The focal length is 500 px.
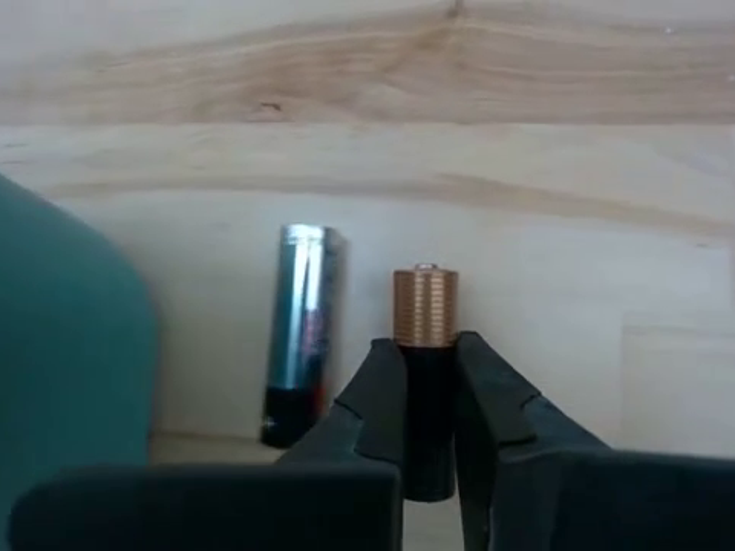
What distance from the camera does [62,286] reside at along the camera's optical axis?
0.268 feet

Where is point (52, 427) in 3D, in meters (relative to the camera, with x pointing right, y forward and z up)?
(-0.050, 0.077, -0.024)

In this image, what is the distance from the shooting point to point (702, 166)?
0.366ft

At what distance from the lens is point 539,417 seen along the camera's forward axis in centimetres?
6.9

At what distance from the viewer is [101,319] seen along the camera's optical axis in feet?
0.31

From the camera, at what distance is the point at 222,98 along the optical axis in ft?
0.41

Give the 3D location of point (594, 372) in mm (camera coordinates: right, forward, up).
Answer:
(51, 110, -22)

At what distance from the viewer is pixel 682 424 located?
10.7cm

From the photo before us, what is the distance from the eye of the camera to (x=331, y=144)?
0.12m

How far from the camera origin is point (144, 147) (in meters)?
0.13

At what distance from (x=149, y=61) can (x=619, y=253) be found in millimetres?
126

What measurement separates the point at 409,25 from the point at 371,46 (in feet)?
0.04

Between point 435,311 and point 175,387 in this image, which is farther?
point 175,387

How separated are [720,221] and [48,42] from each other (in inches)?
6.86

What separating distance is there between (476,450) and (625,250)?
0.07 meters

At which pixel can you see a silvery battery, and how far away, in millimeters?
[300, 328], 113 millimeters
